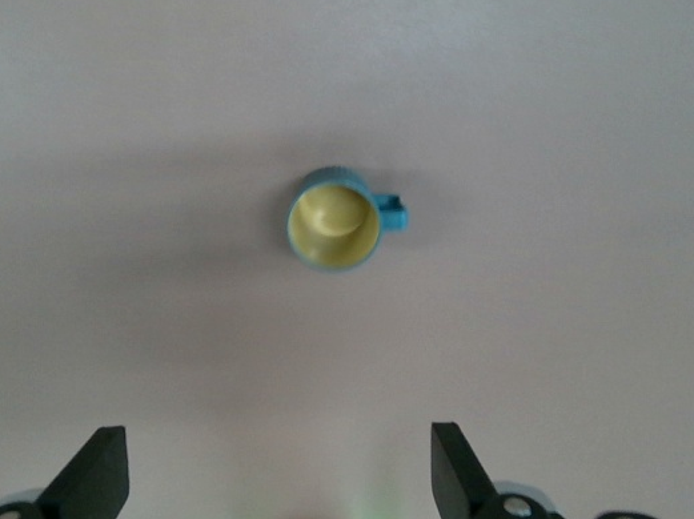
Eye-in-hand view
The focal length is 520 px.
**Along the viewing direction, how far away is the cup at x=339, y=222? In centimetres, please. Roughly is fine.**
Estimated at 53 centimetres.

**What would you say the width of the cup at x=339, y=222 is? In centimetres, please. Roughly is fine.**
It measures about 9 centimetres.

